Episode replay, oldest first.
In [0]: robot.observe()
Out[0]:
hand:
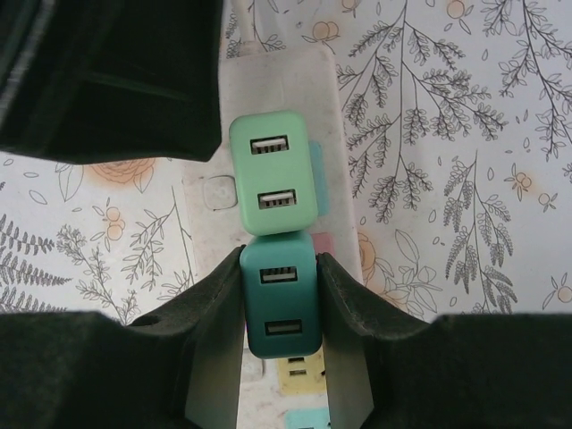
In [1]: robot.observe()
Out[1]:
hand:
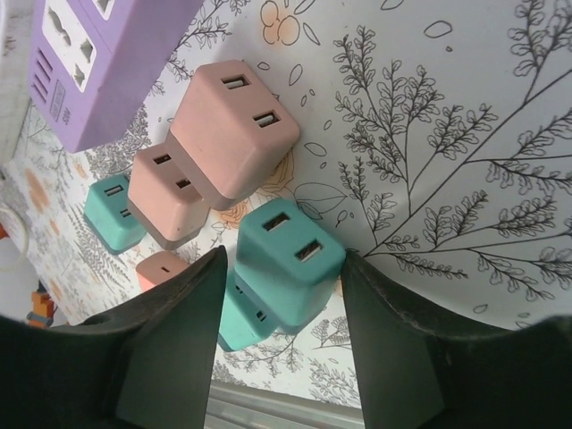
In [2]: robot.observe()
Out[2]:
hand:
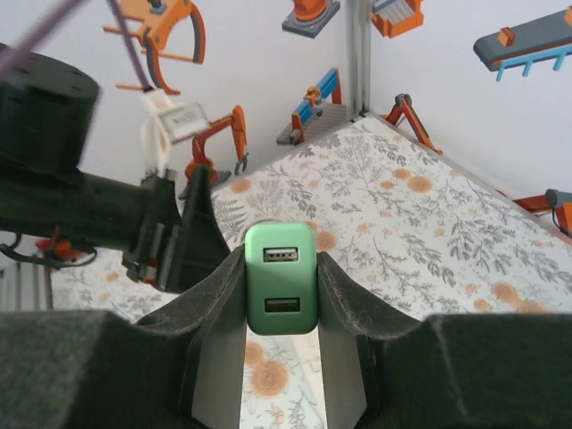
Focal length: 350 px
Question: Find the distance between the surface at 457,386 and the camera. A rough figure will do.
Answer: 31 mm.

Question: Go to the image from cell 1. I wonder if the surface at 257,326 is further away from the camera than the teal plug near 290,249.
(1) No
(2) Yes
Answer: (2) Yes

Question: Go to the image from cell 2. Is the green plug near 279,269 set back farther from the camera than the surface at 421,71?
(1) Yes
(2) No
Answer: (2) No

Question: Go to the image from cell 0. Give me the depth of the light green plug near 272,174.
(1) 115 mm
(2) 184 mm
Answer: (1) 115 mm

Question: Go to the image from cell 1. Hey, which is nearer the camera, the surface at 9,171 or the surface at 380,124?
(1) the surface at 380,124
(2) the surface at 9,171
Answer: (1) the surface at 380,124

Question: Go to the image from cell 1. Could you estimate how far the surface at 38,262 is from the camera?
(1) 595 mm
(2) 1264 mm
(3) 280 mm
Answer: (1) 595 mm

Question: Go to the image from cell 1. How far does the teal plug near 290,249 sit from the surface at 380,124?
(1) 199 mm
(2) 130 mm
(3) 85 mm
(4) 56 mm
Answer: (4) 56 mm

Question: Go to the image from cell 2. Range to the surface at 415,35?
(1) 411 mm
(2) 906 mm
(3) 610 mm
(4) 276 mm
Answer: (3) 610 mm

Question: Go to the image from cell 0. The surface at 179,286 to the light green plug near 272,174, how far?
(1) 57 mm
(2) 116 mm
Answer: (2) 116 mm

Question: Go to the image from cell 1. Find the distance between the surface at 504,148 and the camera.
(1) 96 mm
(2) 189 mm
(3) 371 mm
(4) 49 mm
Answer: (1) 96 mm

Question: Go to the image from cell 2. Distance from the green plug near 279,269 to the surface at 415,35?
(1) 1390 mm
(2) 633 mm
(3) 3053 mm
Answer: (2) 633 mm

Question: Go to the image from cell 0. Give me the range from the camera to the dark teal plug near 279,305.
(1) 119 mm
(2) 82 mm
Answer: (1) 119 mm

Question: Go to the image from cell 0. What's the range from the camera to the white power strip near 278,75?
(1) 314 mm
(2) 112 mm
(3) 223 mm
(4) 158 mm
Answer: (4) 158 mm

